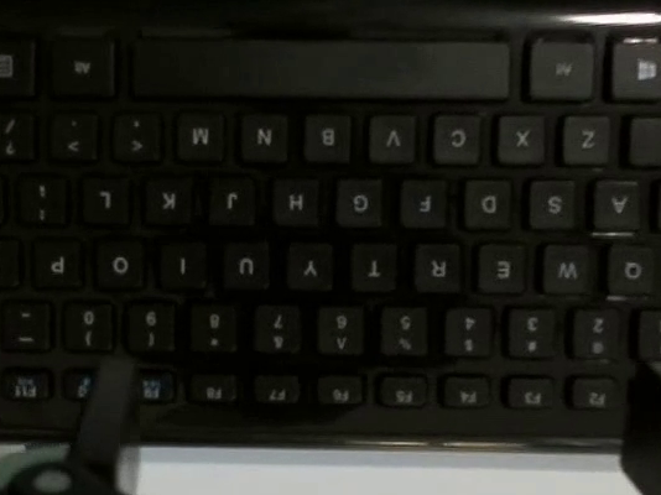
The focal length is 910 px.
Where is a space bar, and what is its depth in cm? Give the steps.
Location: (290, 69)
Endpoints: (133, 68), (509, 70)
Apparent size = √((509 − 133)² + (70 − 68)²) = 376 px
Physical size ≈ 11.0 cm
Distance = focal length × physical size ÷ apparent size = 910 × 11.0 ÷ 376 = 26.6 cm
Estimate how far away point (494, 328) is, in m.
0.272
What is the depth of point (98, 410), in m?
0.137
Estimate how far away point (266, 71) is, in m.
0.268
